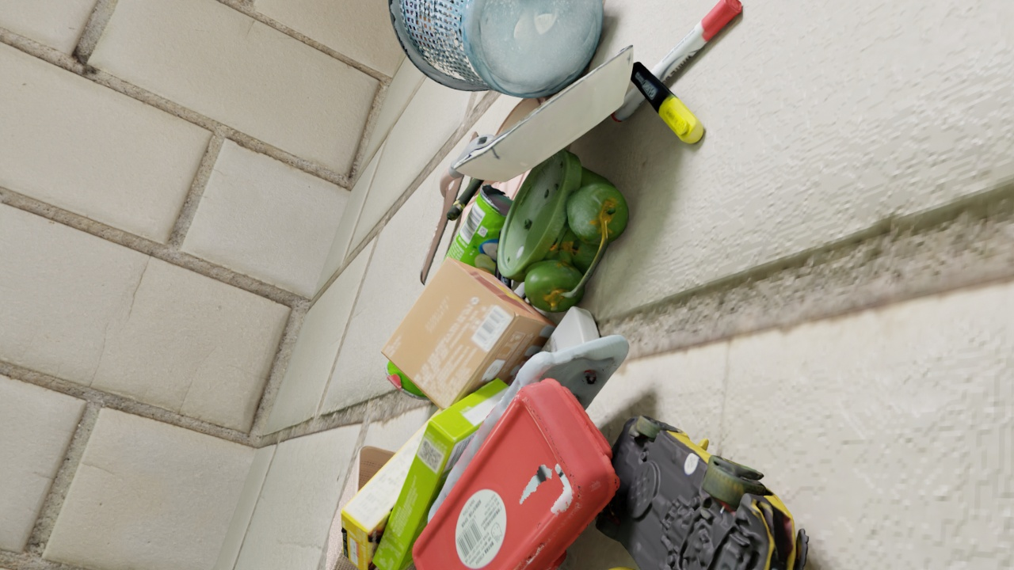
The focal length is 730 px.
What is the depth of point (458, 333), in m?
0.540
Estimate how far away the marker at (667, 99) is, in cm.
54.5
